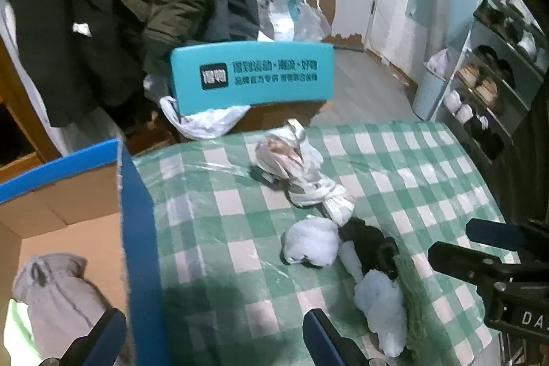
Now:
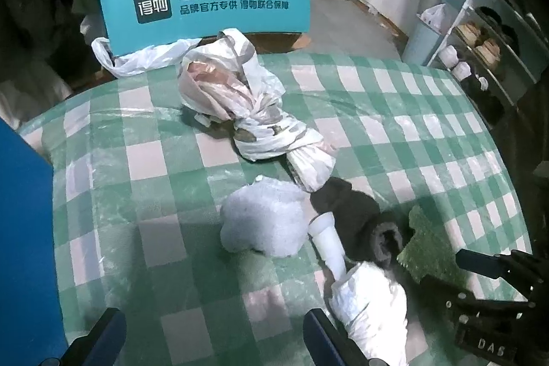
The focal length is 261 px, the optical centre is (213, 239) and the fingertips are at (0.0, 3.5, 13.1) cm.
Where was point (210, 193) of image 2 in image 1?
[273, 227]
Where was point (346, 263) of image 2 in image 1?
[363, 272]
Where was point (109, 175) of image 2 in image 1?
[204, 210]
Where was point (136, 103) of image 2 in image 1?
[217, 160]
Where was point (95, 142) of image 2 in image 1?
[190, 186]
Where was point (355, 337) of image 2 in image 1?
[371, 320]
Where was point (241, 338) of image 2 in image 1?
[297, 322]
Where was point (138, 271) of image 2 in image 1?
[229, 275]
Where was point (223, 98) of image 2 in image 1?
[286, 164]
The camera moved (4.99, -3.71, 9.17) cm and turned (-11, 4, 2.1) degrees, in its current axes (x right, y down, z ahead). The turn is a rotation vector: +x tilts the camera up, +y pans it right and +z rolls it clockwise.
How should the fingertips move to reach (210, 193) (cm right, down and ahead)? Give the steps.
In image 1: (273, 227)
Lens distortion: small
Without the rotation = (273, 227) rotated by (11, -4, -2.1) degrees = (254, 174)
Disparity in x = 254 - 210 = 44 px
Pixels from centre = 254 - 213 = 41 px
Depth = (focal length * move right - pixels from centre * move ahead) / disparity = (261 * 4.99 - 41 * 9.17) / 44 = (1302.39 - 375.97) / 44 = 926.42 / 44 = 21.1 cm
Right of the camera = (x - centre x) * depth / focal length = (210 - 213) * 21.1 / 261 = -0.2 cm
Down from the camera = (y - centre y) * depth / focal length = (193 - 239) * 21.1 / 261 = -3.7 cm
Offset = (right, down, depth) - fingertips = (-0.2, -3.7, 21.1) - (0.0, 3.5, 13.1) = (-0.2, -7.2, 8.0) cm
Between the fingers? no
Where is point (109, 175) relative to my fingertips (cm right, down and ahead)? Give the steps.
In image 1: (204, 210)
Lens distortion: too large to triangulate
Depth: about 19.1 cm
Right of the camera: about -8.2 cm
Down from the camera: about -5.1 cm
Offset = (right, down, depth) - fingertips = (-8.2, -5.1, 19.1) - (0.0, 3.5, 13.1) = (-8.2, -8.6, 6.0) cm
Between the fingers? no
